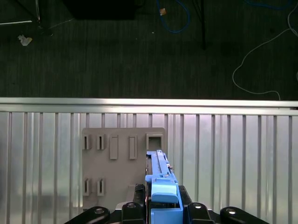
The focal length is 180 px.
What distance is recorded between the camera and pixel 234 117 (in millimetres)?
469

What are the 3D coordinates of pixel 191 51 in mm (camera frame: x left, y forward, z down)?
(-299, 1295, -442)

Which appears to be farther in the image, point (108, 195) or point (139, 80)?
point (139, 80)

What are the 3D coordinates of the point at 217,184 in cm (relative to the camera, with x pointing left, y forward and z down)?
(-17.5, 46.7, 18.0)

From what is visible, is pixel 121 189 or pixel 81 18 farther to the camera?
pixel 81 18

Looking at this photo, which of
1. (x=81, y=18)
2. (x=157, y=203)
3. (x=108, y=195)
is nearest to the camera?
(x=157, y=203)

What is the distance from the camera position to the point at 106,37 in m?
1.29

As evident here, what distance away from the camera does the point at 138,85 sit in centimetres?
129.1

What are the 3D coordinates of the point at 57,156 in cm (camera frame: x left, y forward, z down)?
(23.4, 46.5, 10.6)

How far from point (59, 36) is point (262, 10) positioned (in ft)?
4.80

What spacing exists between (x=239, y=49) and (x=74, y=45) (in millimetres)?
1173

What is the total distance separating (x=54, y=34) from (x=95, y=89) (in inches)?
19.34

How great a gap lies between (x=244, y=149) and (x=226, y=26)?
1.14 meters

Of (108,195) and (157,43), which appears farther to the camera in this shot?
(157,43)

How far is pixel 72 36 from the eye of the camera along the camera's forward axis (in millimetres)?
1291

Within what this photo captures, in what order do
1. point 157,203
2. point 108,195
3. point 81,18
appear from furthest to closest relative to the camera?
point 81,18
point 108,195
point 157,203

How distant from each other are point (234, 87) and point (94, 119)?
1132mm

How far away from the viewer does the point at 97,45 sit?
1291 mm

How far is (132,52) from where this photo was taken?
129.1cm

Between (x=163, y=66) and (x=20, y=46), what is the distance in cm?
102.3

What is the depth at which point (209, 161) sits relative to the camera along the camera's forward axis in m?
0.47

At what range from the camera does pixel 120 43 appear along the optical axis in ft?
4.24

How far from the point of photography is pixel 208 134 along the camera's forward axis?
0.47 m
